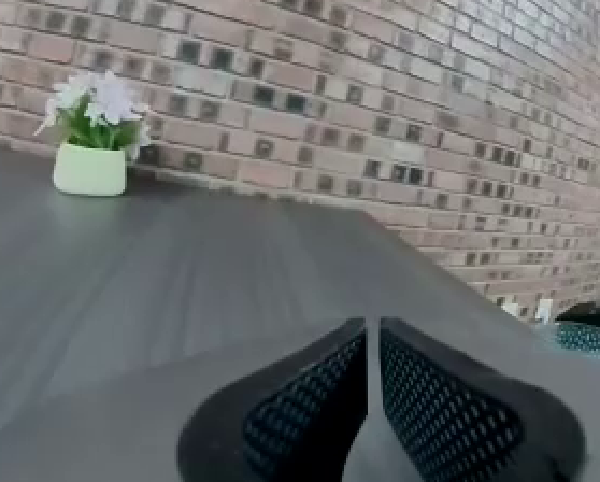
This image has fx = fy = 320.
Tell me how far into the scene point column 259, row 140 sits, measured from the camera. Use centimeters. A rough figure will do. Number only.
74
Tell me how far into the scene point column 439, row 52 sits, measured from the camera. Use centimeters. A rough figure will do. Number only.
73
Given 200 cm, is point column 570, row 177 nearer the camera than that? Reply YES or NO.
YES
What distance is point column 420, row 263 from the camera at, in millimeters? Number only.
541
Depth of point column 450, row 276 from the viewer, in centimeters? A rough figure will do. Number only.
49
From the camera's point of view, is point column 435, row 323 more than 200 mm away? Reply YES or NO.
YES
